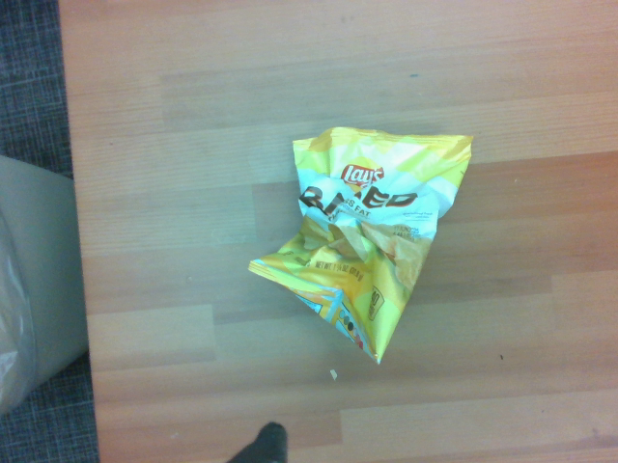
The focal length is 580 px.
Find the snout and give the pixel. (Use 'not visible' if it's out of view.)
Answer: not visible
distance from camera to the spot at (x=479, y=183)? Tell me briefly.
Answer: Looks like 42.2 cm.
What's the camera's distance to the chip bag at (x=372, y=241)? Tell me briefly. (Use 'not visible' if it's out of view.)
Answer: I'd estimate 38.0 cm.
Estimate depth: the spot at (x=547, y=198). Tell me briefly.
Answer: Looks like 42.2 cm.
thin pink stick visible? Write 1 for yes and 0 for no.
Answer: 0
